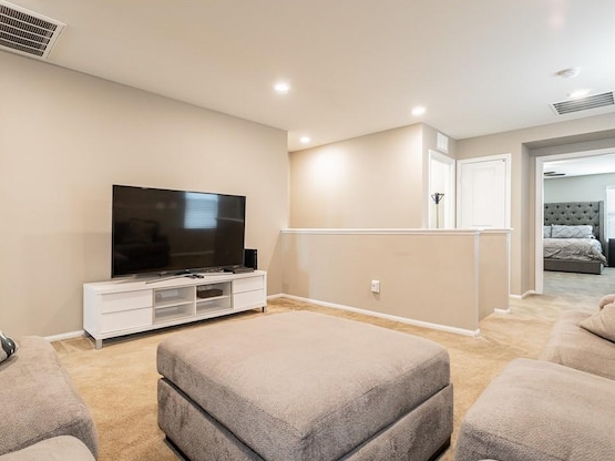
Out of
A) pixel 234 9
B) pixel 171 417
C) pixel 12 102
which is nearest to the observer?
pixel 171 417

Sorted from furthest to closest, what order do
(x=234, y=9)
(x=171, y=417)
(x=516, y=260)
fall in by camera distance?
1. (x=516, y=260)
2. (x=234, y=9)
3. (x=171, y=417)

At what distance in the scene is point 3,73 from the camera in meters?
2.54

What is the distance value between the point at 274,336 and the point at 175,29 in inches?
88.4

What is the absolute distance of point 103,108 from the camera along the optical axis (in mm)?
3070

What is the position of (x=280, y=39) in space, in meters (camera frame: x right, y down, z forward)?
(-0.20, -1.43, 2.52)

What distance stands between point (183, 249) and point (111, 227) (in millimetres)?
677

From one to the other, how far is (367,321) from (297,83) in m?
2.52

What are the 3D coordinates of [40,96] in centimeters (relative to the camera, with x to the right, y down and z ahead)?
(-225, -112, 272)

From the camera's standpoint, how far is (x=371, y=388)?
3.69 ft

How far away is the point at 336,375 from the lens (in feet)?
3.73

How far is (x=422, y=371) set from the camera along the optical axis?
1.34 metres

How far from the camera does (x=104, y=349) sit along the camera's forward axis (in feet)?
8.63

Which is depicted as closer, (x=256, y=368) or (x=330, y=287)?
(x=256, y=368)

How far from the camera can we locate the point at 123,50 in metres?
2.60

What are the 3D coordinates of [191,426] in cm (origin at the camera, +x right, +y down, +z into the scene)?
(-45, 75, 127)

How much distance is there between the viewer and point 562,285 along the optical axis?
20.5 feet

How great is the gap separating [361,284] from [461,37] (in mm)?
2522

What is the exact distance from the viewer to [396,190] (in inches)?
189

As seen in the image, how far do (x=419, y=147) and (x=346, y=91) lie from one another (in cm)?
158

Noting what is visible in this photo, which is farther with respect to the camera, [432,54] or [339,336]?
[432,54]

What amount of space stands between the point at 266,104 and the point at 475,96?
2.30 m
